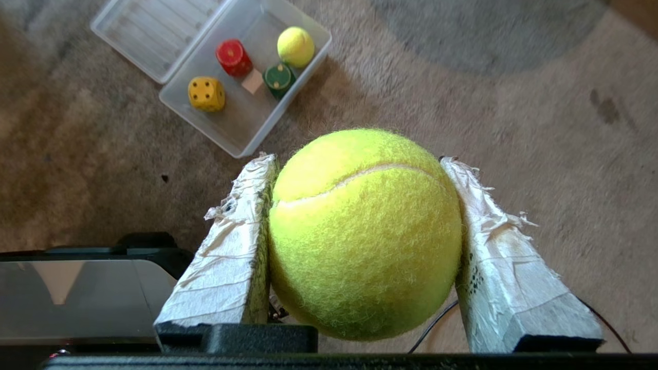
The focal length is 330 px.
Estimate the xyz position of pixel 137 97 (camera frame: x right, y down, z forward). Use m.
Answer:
(-0.374, -0.176, 0.645)

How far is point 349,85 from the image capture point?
2.079 ft

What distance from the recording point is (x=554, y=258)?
620mm

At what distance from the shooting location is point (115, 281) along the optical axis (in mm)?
385

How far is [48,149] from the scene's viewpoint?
650mm

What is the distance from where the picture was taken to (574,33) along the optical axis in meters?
0.62

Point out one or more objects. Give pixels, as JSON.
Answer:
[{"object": "clear box", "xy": [232, 128]}]

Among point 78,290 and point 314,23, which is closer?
point 78,290

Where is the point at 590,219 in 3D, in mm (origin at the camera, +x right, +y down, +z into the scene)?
(498, 61, 623)

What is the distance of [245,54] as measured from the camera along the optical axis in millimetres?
596

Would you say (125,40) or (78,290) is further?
(125,40)

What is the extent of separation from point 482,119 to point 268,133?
0.41m

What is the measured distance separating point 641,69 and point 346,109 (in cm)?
56.8

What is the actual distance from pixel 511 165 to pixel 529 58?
208 millimetres

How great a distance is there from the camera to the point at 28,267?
38.8cm

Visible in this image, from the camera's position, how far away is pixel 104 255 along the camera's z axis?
0.40 m

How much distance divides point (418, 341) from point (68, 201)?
72.9 centimetres
